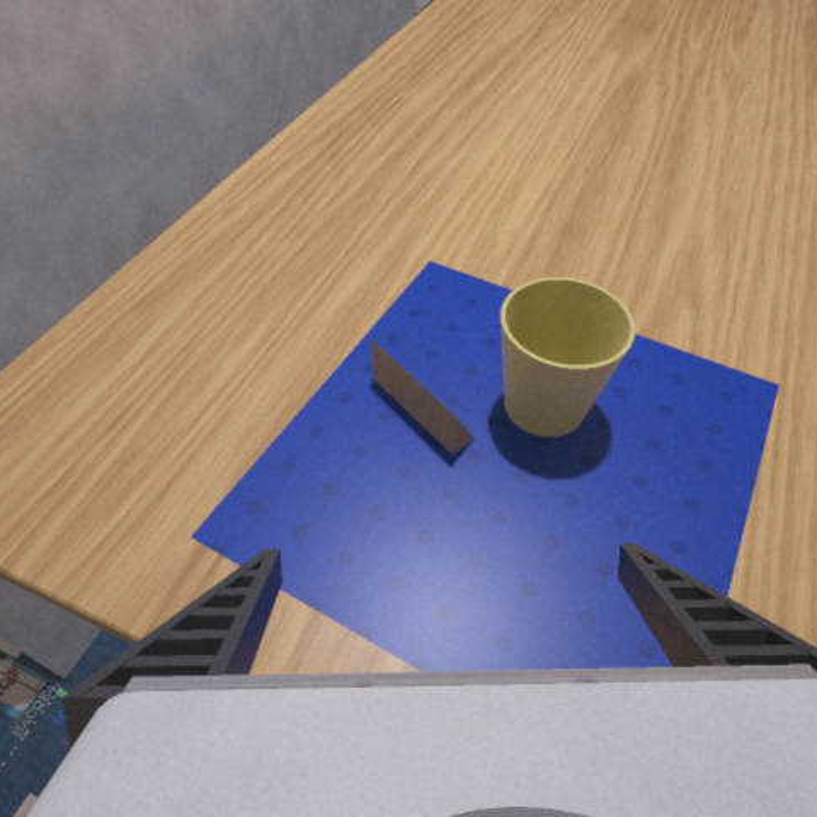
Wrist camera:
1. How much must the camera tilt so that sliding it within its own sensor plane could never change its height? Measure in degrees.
39 deg
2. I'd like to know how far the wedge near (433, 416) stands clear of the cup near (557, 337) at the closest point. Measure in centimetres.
3.5 cm
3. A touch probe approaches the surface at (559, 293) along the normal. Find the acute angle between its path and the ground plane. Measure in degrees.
9 deg
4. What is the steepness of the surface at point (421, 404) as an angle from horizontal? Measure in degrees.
90 deg
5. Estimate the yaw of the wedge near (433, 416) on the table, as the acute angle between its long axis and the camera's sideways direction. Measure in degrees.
51 deg
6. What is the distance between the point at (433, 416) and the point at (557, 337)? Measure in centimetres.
11.8 cm
